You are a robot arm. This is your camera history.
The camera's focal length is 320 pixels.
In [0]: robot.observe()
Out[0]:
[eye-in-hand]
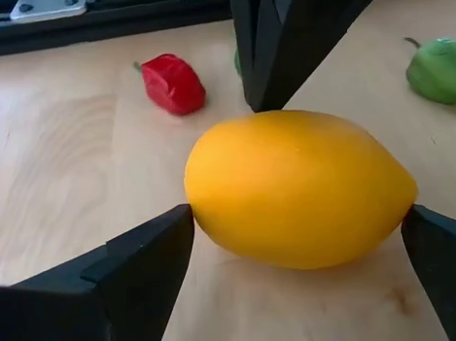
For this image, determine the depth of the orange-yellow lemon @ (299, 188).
~3.3 inches

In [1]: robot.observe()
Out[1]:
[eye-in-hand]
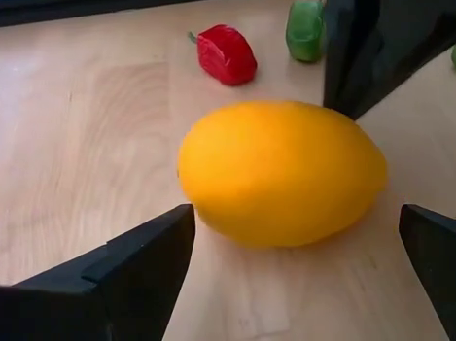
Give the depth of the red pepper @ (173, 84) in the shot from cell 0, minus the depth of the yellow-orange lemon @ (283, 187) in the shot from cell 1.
2.8 inches

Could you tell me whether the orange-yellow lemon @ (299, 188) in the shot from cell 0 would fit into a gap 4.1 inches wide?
Yes

